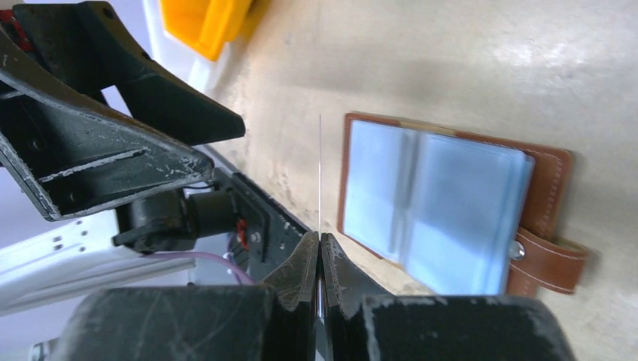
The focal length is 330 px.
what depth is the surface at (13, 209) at 55.6 cm
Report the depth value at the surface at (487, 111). 17.3 cm
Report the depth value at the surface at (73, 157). 16.3 cm
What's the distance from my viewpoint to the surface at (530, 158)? 14.6 cm
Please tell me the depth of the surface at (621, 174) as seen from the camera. 13.2 cm
